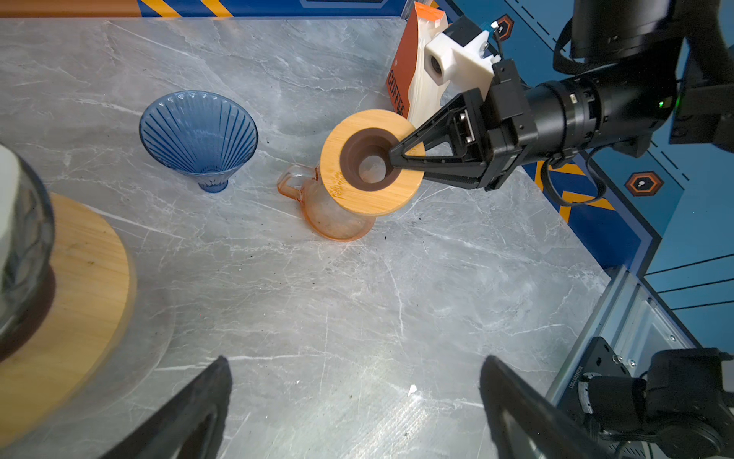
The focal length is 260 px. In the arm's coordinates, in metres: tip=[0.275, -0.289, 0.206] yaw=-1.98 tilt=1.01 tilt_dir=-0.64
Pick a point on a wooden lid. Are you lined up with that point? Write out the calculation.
Wooden lid: at (365, 136)
Spot straight below the gripper: (288, 375)
Error right in the picture ≈ 0.033 m
Error up in the picture ≈ 0.187 m
Picture right, in the arm's axes = (cos(yaw), sin(yaw)) = (cos(-1.98), sin(-1.98)) = (-0.398, -0.917)
Picture up, in the arm's axes = (-sin(yaw), cos(yaw)) = (0.917, -0.398)
Move = error right × picture right + error up × picture up = 0.033 × (-0.398, -0.917) + 0.187 × (0.917, -0.398) = (0.158, -0.105) m
Goal = tip + move = (0.275, -0.289) + (0.158, -0.105) = (0.433, -0.394) m
Distance to move = √(0.158² + (-0.105)²) = 0.190 m
Lined up (within 0.02 m)? 0.190 ≥ 0.02, so no
